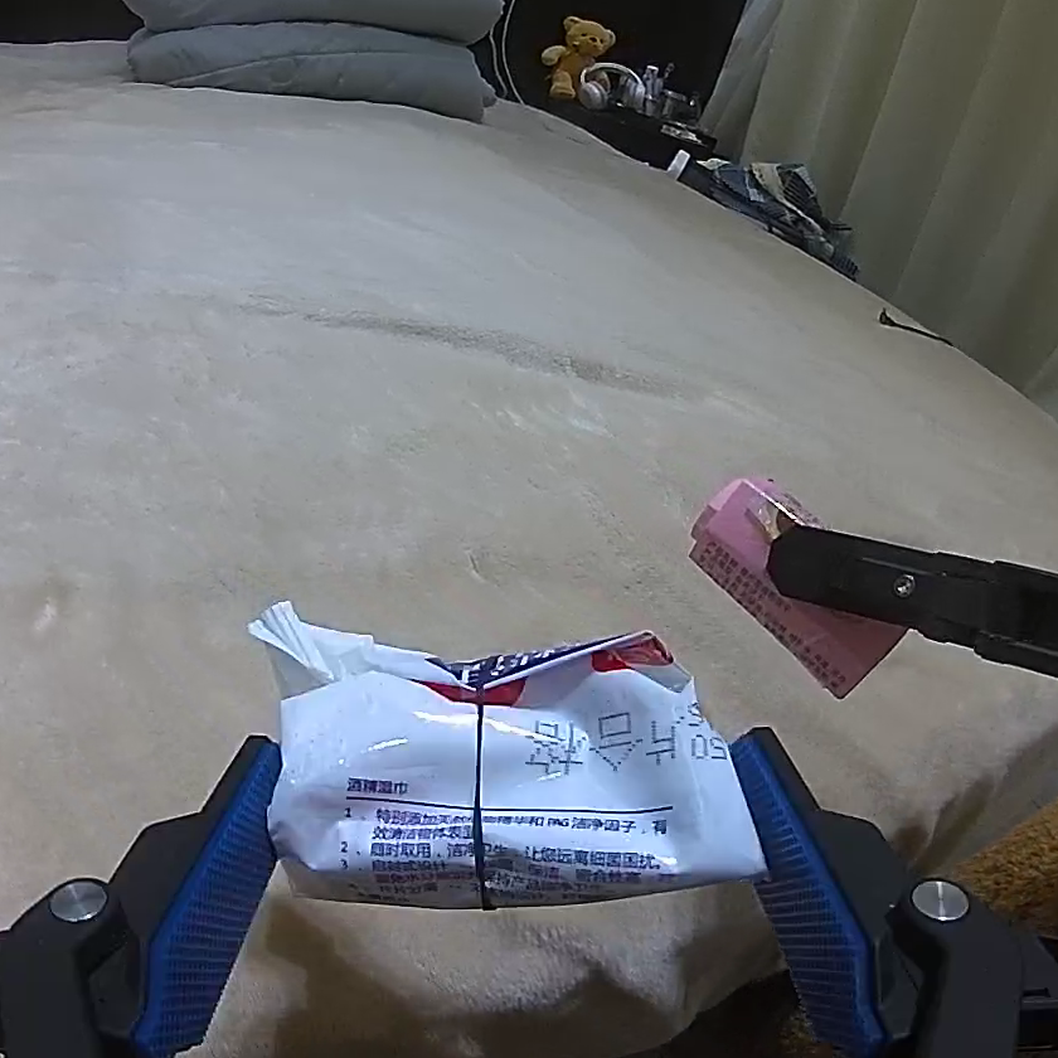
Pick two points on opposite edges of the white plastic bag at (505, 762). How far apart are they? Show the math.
Physical size: about 3.8 cm
Endpoints: (495, 905), (514, 655)
Size in the image = sqrt((514 - 495)^2 + (905 - 655)^2) = 251 px
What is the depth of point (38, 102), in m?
0.769
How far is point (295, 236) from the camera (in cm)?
49.4
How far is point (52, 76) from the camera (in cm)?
98.1
